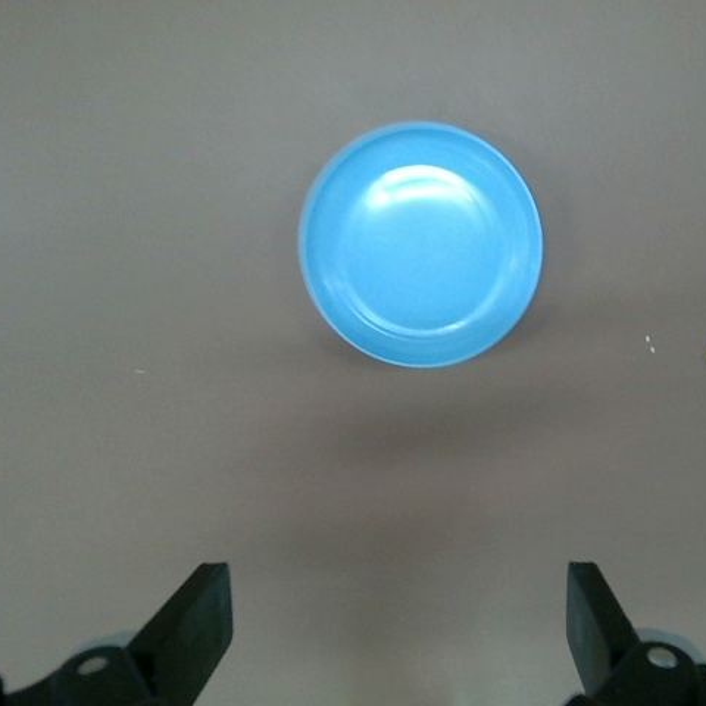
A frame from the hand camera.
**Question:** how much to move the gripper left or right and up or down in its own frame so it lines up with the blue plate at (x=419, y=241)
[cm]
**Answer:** 0.5 cm to the left and 13.3 cm up

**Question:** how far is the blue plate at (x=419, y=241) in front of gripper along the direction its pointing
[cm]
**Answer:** 33.1 cm

